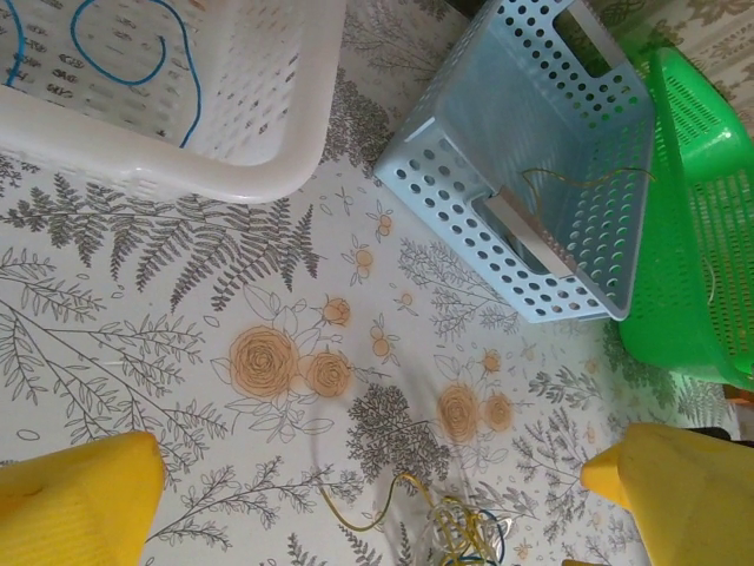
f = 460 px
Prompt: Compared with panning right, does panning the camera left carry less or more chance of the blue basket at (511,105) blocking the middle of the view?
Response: less

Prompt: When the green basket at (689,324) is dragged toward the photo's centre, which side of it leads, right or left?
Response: left

